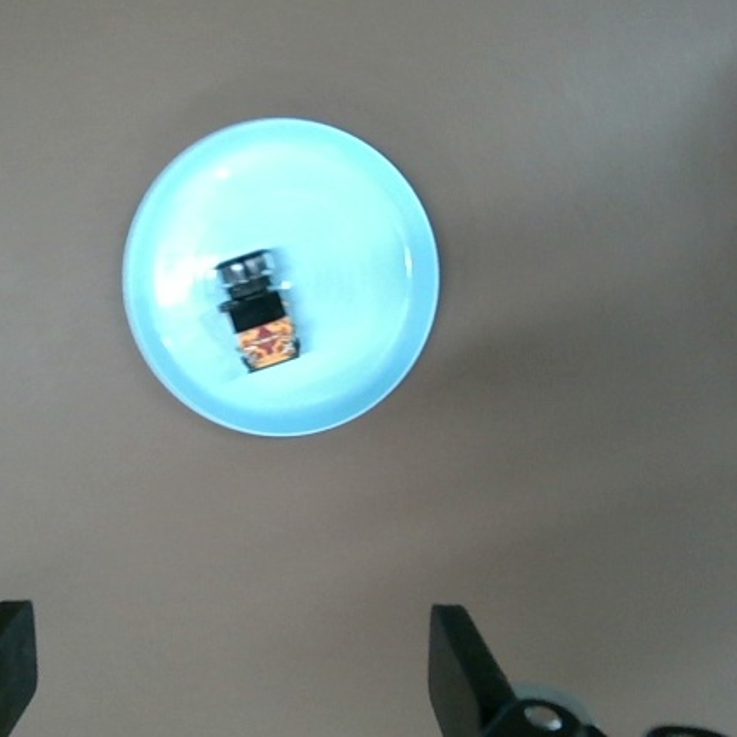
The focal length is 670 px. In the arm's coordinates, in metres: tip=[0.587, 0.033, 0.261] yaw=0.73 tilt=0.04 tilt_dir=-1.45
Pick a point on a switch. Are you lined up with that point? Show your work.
Switch: at (260, 319)
Going straight down, the gripper lands at: (267, 437)
Gap right in the picture ~ -0.002 m
Gap up in the picture ~ 0.074 m
Picture right, in the arm's axes = (cos(yaw), sin(yaw)) = (cos(0.73), sin(0.73)) = (0.745, 0.667)
Picture up, in the arm's axes = (-sin(yaw), cos(yaw)) = (-0.667, 0.745)
Move = gap right * picture right + gap up * picture up = -0.002 * (0.745, 0.667) + 0.074 * (-0.667, 0.745) = (-0.051, 0.054) m
Target = tip + move = (0.587, 0.033) + (-0.051, 0.054) = (0.536, 0.087) m
Distance to move = sqrt((-0.051)**2 + 0.054**2) = 0.074 m
Lined up (within 0.02 m)? 0.074 >= 0.02, so no
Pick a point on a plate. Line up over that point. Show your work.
Plate: at (362, 260)
Going straight down, the gripper lands at: (267, 437)
Gap right in the picture ~ 0.060 m
Gap up in the picture ~ 0.107 m
Picture right, in the arm's axes = (cos(yaw), sin(yaw)) = (cos(0.73), sin(0.73)) = (0.745, 0.667)
Picture up, in the arm's axes = (-sin(yaw), cos(yaw)) = (-0.667, 0.745)
Move = gap right * picture right + gap up * picture up = 0.060 * (0.745, 0.667) + 0.107 * (-0.667, 0.745) = (-0.027, 0.120) m
Target = tip + move = (0.587, 0.033) + (-0.027, 0.120) = (0.560, 0.153) m
Distance to move = sqrt((-0.027)**2 + 0.120**2) = 0.123 m
Already lined up (within 0.02 m)? 0.123 >= 0.02, so no
